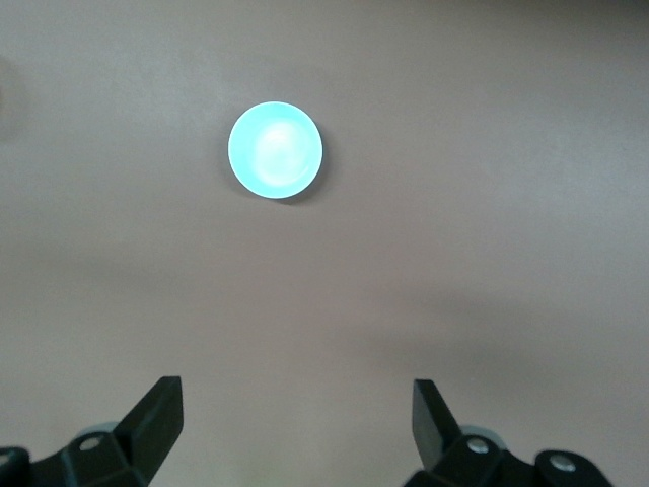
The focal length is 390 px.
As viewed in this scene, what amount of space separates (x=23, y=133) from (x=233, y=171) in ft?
0.983

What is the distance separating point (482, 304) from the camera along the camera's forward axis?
564mm

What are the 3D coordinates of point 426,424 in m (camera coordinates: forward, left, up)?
(0.128, -0.033, -0.059)

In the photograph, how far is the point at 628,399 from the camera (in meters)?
0.579

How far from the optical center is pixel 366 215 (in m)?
0.550

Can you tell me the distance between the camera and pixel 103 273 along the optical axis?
22.58 inches

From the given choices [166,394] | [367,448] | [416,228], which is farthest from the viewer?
[367,448]

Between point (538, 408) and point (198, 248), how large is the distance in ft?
1.837

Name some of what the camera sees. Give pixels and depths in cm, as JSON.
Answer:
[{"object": "blue bowl", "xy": [275, 149], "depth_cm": 53.0}]

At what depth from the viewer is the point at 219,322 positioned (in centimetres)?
58.1

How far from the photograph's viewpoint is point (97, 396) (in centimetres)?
60.6

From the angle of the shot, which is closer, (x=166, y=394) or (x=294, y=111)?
(x=166, y=394)

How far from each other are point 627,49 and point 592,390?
1.563 feet

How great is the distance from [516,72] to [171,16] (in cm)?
46.3

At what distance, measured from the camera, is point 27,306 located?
0.585m

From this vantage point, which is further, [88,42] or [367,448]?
[367,448]

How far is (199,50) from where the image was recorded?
0.522 meters

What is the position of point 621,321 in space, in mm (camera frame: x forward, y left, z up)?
(562, -426, -110)
